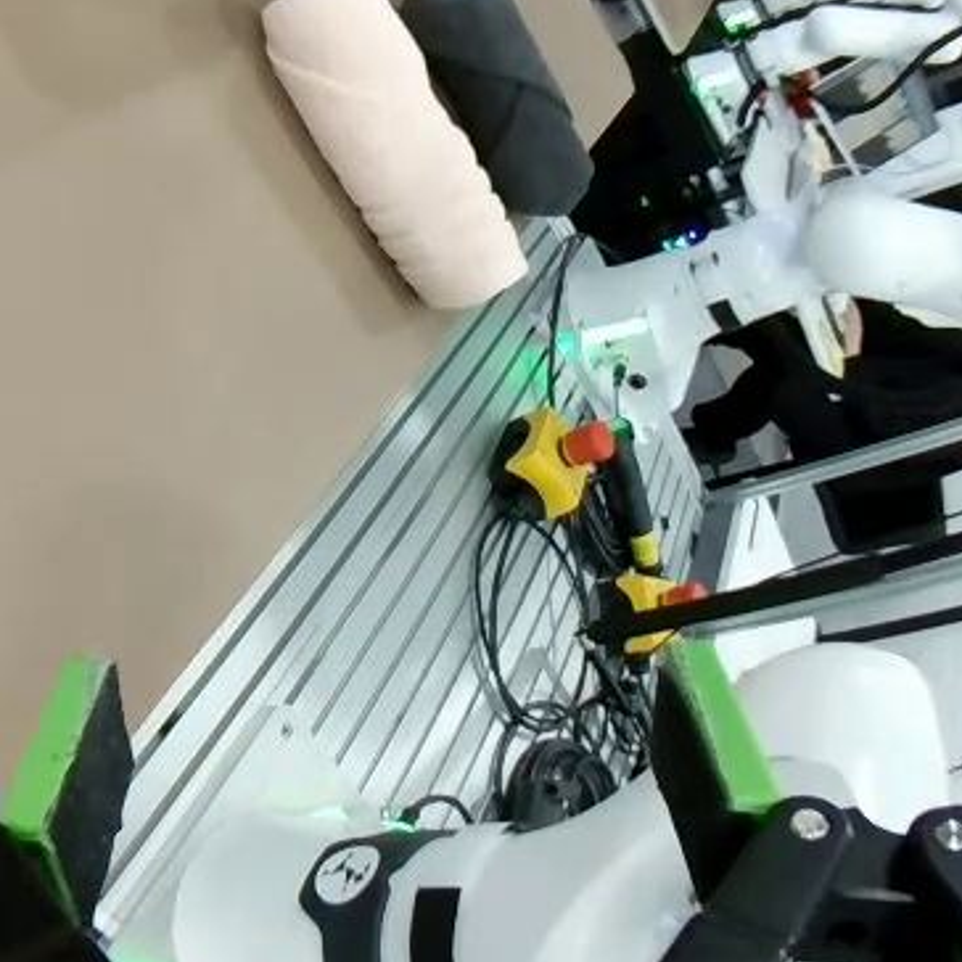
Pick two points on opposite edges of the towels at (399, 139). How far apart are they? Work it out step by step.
True size ≈ 7.5 cm
Endpoints: (335, 176), (447, 112)
Apparent size = √((447 − 335)² + (176 − 112)²) = 129 px
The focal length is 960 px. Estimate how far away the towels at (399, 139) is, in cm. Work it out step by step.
Distance = focal length × true size / apparent size = 960 × 7.5 / 129 = 55.8 cm
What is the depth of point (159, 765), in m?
0.514
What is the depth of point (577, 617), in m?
0.926
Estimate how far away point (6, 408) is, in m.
0.351
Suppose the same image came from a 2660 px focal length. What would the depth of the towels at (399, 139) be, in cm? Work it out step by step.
Distance = focal length × true size / apparent size = 2660 × 7.5 / 129 = 154.7 cm
